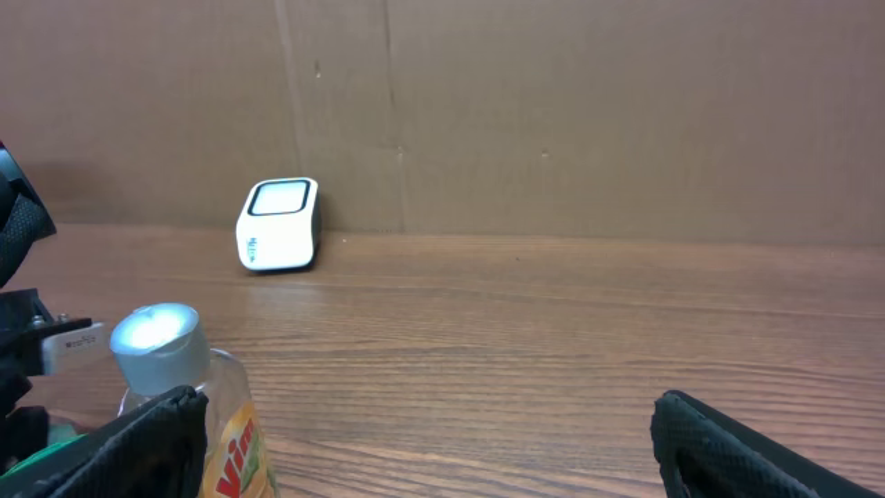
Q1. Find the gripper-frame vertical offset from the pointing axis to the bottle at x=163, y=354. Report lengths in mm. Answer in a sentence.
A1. The gripper's vertical error to the bottle at x=163, y=354, expressed in its own frame, is 34 mm down.

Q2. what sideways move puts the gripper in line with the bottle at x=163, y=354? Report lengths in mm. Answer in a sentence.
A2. Measured left/right from the fingertips, the bottle at x=163, y=354 sits 103 mm to the left.

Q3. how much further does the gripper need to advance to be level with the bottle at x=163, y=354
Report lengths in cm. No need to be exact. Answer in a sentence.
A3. Counting only the direction the gripper points, the bottle at x=163, y=354 is ahead of the jaw tips by 6 cm.

